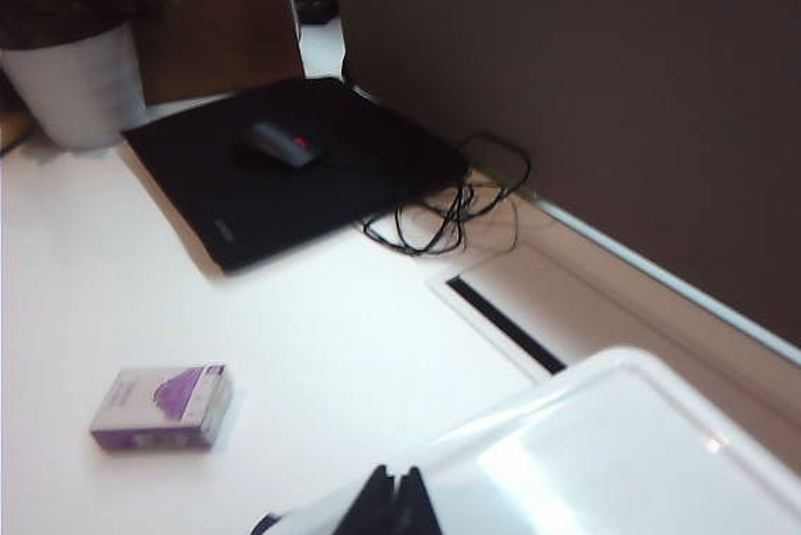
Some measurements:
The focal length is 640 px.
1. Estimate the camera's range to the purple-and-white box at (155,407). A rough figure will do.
Approx. 425mm
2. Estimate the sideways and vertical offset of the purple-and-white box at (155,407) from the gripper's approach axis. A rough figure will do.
Left: 196mm, then down: 232mm
